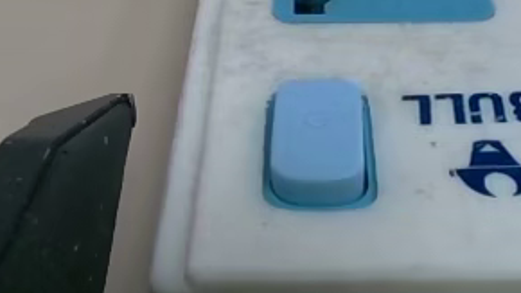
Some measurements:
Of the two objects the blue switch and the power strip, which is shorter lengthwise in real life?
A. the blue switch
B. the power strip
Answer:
A. the blue switch
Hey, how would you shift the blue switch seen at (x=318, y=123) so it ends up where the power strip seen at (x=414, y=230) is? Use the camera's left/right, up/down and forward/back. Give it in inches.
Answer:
right: 0.4 in, down: 0.4 in and back: 0.3 in
